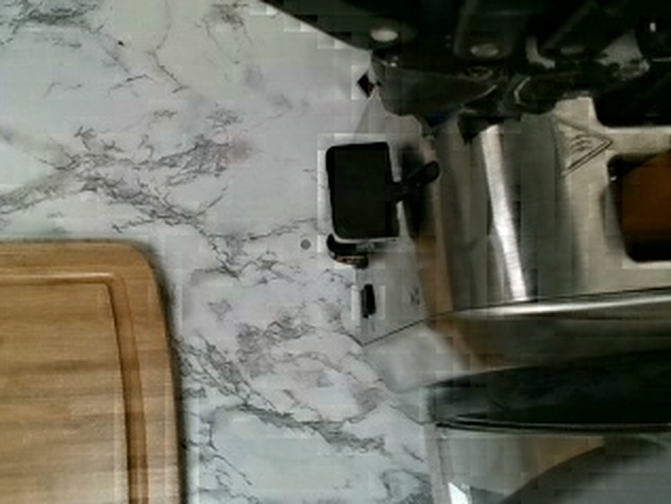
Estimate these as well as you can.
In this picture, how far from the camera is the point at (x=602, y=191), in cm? 22.4
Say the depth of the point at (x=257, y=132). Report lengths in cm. 41.5
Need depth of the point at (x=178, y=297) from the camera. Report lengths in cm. 38.7
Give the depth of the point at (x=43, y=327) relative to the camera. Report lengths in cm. 35.7
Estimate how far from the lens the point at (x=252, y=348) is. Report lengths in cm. 38.6
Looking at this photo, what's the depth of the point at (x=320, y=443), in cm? 38.0
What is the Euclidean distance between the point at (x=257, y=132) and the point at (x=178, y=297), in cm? 11.5
